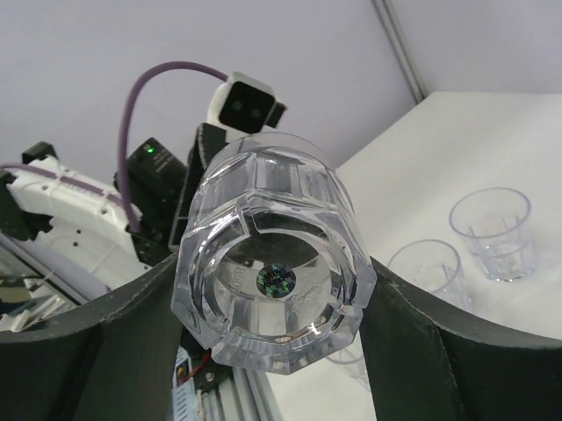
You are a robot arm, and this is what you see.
How long is the cup seen at (x=488, y=218) in reality? In cm, please.
11.1 cm
What's the depth to the cup seen at (x=488, y=218)? In cm, please.
42.8 cm
